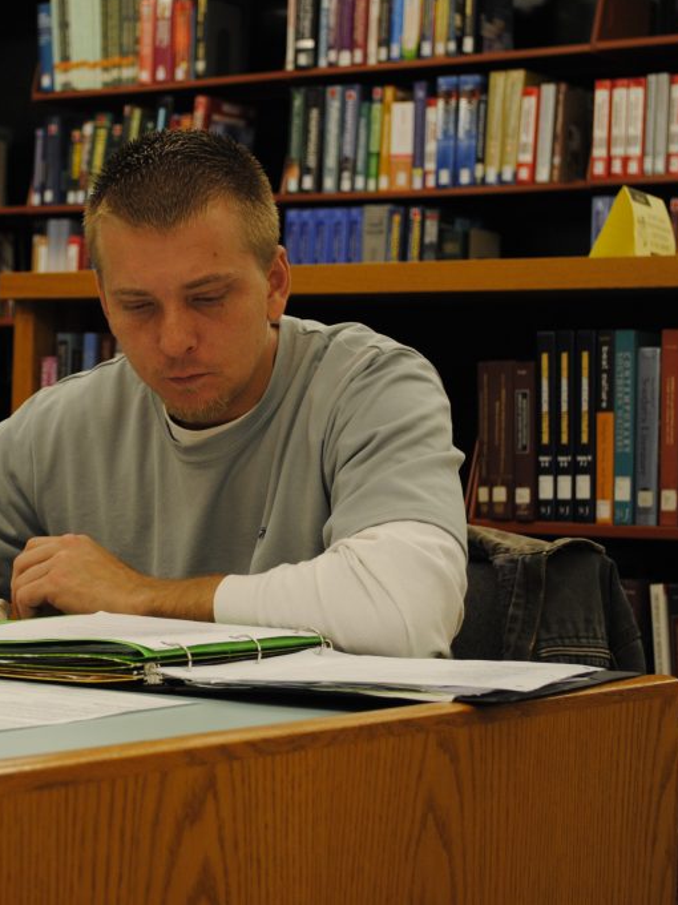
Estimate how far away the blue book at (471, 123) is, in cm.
425.0
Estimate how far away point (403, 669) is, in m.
1.032
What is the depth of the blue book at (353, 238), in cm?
441.4
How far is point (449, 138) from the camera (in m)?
4.277
